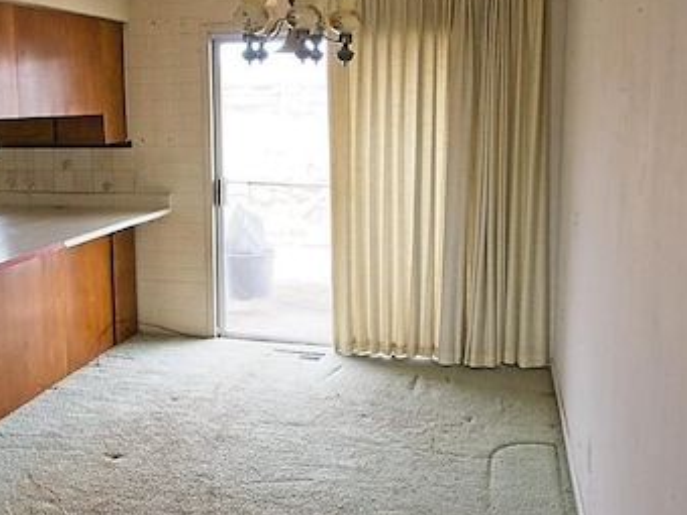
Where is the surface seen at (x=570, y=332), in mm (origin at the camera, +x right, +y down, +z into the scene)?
(958, 310, 3609)

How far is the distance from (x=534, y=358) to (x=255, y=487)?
1.97 metres

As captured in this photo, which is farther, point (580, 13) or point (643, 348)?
point (580, 13)

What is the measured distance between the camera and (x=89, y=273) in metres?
4.57

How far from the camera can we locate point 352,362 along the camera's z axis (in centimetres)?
463

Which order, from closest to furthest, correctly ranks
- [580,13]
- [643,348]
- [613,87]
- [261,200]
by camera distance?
[643,348] → [613,87] → [580,13] → [261,200]

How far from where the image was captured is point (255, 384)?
426 centimetres

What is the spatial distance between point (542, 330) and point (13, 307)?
2778 mm

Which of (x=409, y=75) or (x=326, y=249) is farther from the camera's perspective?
(x=326, y=249)

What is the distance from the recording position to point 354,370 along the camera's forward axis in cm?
450

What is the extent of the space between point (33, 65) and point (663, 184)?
3243mm

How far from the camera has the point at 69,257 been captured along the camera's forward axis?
14.3ft

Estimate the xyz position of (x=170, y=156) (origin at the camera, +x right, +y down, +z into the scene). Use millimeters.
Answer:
(-1071, -626, 4842)

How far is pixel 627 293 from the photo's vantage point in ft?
6.84

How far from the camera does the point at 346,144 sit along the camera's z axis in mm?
4464

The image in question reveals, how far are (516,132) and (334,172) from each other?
0.99 metres

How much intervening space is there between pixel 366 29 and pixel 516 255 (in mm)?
1449

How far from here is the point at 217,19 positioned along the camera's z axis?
4.61 m

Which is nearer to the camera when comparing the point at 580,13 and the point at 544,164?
the point at 580,13

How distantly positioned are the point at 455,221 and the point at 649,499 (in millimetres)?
2694

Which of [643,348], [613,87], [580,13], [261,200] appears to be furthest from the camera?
[261,200]

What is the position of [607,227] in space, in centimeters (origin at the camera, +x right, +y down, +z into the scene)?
(77, -10, 249)

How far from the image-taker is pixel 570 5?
155 inches
